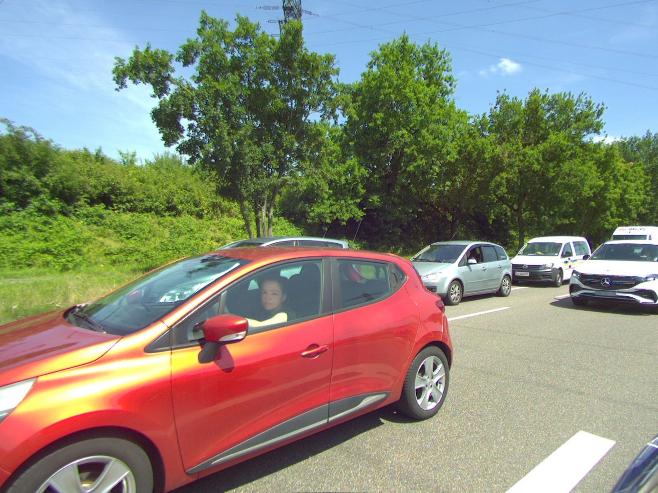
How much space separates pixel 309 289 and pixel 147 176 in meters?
21.8

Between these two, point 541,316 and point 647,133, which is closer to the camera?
point 541,316

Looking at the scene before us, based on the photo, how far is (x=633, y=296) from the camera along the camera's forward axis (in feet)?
28.7

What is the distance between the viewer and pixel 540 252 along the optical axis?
1526 cm

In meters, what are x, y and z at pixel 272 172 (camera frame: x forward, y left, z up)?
(12.47, 1.74, 2.17)

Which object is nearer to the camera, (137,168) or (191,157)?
(191,157)

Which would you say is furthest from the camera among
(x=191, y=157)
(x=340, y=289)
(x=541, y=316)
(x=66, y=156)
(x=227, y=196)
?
(x=66, y=156)

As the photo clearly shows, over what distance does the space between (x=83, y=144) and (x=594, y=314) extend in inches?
944

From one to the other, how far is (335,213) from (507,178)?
1002 centimetres

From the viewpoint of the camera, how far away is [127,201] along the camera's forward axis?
20785mm

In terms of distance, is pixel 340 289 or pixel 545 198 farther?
pixel 545 198

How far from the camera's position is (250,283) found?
3907 mm

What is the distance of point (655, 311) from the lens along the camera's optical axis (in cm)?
900

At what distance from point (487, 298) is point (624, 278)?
3127 millimetres

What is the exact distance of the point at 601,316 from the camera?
8.38m

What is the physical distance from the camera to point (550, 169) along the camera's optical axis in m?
22.0

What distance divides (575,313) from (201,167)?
1030 cm

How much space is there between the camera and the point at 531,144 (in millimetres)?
22438

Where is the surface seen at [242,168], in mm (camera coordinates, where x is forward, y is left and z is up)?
(11843, 2500, 2190)

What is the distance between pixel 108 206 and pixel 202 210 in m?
4.74

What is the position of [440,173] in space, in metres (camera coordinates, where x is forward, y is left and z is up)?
(25.80, -7.08, 4.47)

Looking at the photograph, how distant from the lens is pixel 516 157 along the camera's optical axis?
2220 centimetres

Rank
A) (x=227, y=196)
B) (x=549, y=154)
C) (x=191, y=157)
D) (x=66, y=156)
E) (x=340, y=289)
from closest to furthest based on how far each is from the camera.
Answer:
(x=340, y=289), (x=191, y=157), (x=227, y=196), (x=66, y=156), (x=549, y=154)
